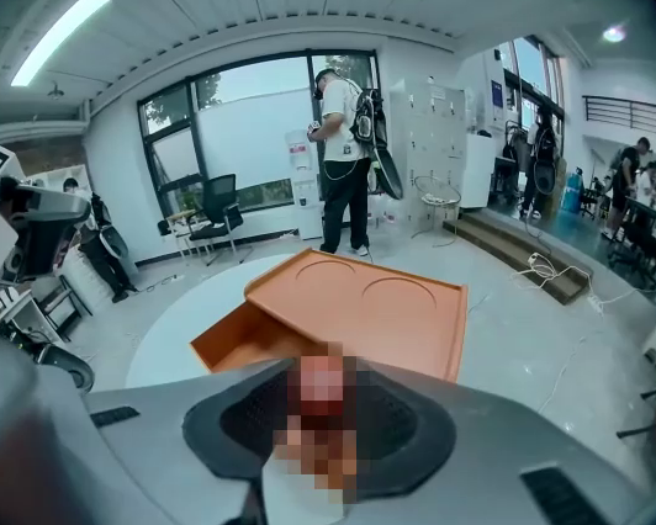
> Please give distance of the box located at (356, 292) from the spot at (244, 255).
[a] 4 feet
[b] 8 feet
[b]
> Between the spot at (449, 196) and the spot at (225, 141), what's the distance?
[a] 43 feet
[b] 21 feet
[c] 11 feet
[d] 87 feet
[c]
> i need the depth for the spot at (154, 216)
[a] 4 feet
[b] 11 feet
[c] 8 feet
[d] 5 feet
[c]
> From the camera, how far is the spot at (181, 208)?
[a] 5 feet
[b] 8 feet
[b]
